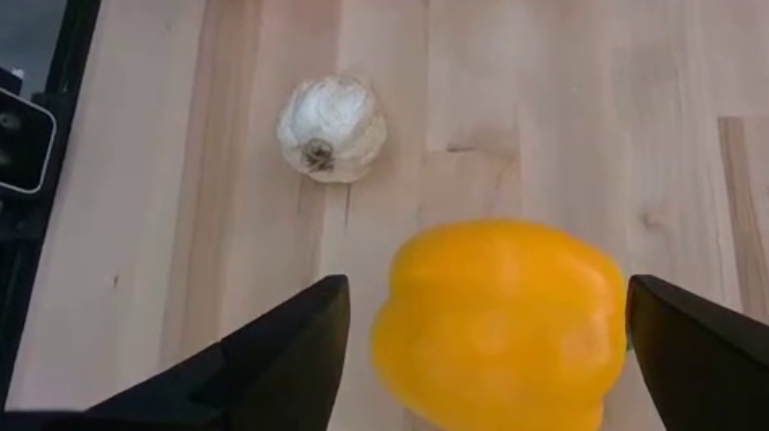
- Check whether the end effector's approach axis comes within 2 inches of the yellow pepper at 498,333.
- Yes.
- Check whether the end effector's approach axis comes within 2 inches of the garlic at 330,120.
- No.
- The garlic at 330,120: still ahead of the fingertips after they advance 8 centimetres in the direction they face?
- Yes.
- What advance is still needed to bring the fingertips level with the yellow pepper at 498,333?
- 0.035 metres.
